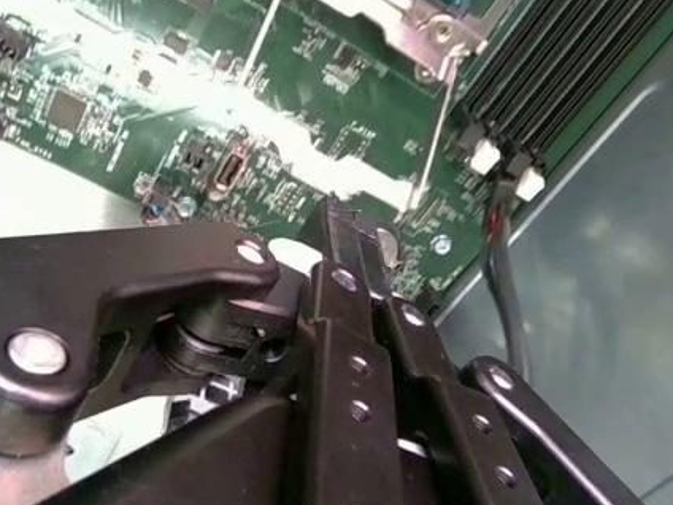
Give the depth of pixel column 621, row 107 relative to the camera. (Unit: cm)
22.7 centimeters
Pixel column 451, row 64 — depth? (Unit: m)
0.205 meters
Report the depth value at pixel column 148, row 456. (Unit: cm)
6.8 centimeters
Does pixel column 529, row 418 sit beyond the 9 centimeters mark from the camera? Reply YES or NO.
YES
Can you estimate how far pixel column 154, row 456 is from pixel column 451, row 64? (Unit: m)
0.169 meters
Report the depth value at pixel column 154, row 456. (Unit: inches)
2.7 inches
